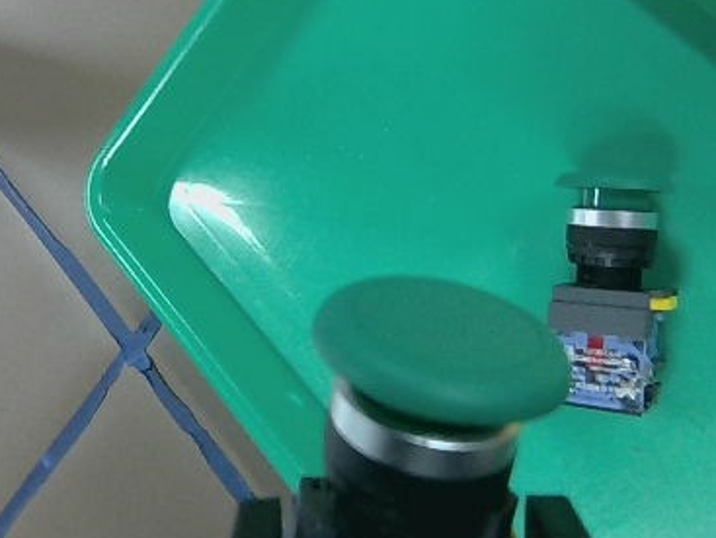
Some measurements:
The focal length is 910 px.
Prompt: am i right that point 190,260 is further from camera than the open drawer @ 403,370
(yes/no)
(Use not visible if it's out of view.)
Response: not visible

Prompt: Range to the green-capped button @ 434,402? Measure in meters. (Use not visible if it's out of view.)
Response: Approximately 0.130m.

